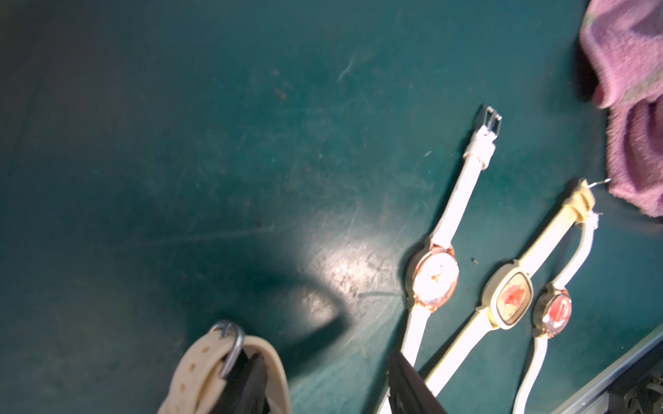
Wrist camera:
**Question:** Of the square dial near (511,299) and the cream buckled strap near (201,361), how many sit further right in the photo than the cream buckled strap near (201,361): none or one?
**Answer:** one

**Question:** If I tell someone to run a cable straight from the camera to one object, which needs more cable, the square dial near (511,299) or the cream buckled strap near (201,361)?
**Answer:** the square dial

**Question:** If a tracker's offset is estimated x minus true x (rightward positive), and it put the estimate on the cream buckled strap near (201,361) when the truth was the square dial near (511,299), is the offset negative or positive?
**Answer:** negative

